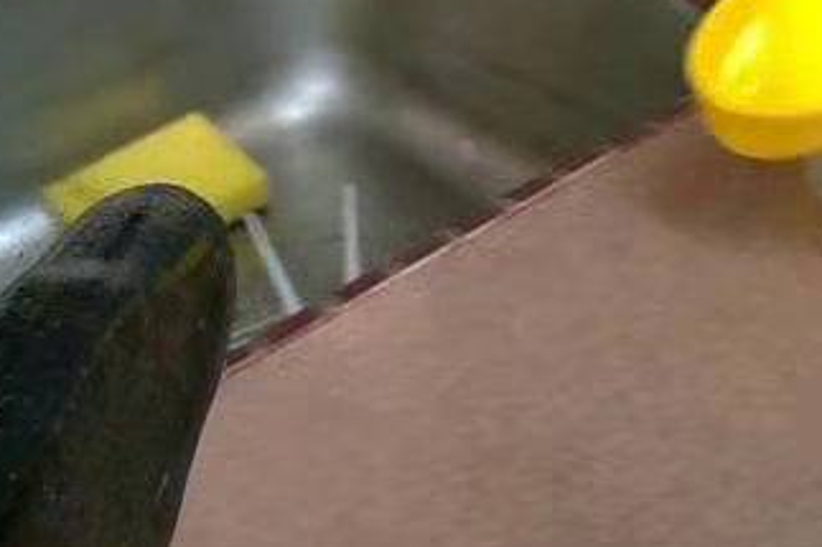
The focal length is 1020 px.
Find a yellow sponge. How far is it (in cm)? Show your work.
Pixel: (192, 156)
Opposite edges: (85, 167), (261, 169)
Span in the image = √((261 - 85)² + (169 - 167)²) = 176 px
True span ≈ 9.2 cm
Depth = focal length · true span / span in the image = 1020 · 9.2 / 176 = 53.3 cm
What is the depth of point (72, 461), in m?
0.067
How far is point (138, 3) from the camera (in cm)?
52.5
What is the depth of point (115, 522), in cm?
7.4
